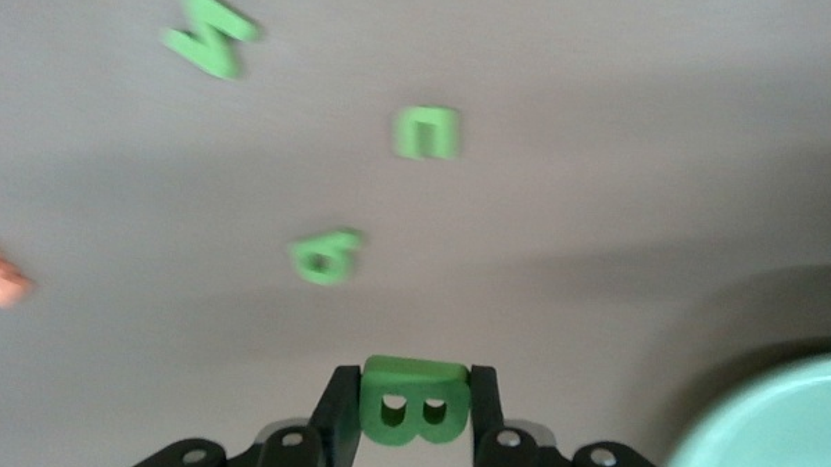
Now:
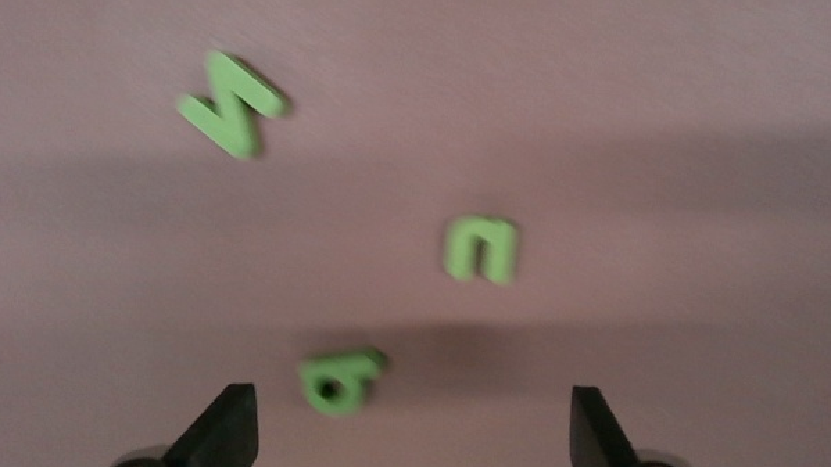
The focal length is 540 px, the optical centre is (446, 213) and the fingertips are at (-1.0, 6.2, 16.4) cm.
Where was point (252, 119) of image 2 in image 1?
[228, 45]
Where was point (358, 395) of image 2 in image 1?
[343, 265]
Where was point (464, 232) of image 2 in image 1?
[410, 120]
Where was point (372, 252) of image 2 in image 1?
[338, 146]
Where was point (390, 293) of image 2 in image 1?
[357, 178]
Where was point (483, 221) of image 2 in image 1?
[426, 109]
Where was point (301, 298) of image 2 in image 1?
[286, 192]
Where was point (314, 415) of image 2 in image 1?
[309, 286]
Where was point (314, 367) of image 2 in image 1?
[303, 247]
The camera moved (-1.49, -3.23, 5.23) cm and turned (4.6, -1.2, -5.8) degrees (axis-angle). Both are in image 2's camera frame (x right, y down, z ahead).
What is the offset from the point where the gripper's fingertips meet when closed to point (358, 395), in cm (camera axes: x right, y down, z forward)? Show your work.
Same point in image 1: (343, 265)
Lens distortion: small
Corrected for the turn = (343, 265) rotated by (-4.6, 1.2, 5.8) degrees = (347, 299)
Disparity in y = 299 - 395 = -96 px
Pixels from centre = 299 - 213 = 86 px
Depth = (focal length × move down - pixels from centre × move ahead) / disparity = (540 × (-3.23) - 86 × 5.23) / (-96) = (-1744.2 - 449.78) / (-96) = -2193.98 / (-96) = 22.9 cm
Right of the camera = (x - centre x) × depth / focal length = (358 - 446) × 22.9 / 540 = -3.7 cm
Down from the camera = (y - centre y) × depth / focal length = (395 - 213) × 22.9 / 540 = 7.7 cm
Offset = (right, down, depth) - fingertips = (-3.7, 7.7, 22.9) - (-1.0, 6.2, 16.4) = (-2.7, 1.5, 6.5) cm
If I closed now, would that point be between the fingertips? no
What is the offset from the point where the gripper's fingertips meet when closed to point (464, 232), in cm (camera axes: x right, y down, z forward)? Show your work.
Same point in image 1: (410, 120)
Lens distortion: small
Corrected for the turn = (410, 120) rotated by (-4.6, 1.2, 5.8) degrees = (429, 162)
Disparity in y = 162 - 232 = -70 px
Pixels from centre = 162 - 213 = -51 px
Depth = (focal length × move down - pixels from centre × move ahead) / disparity = (540 × (-3.23) - (-51) × 5.23) / (-70) = (-1744.2 - (-266.73)) / (-70) = -1477.47 / (-70) = 21.1 cm
Right of the camera = (x - centre x) × depth / focal length = (464 - 446) × 21.1 / 540 = 0.7 cm
Down from the camera = (y - centre y) × depth / focal length = (232 - 213) × 21.1 / 540 = 0.7 cm
Offset = (right, down, depth) - fingertips = (0.7, 0.7, 21.1) - (-1.0, 6.2, 16.4) = (1.7, -5.5, 4.7) cm
If I closed now, would that point be between the fingertips? no
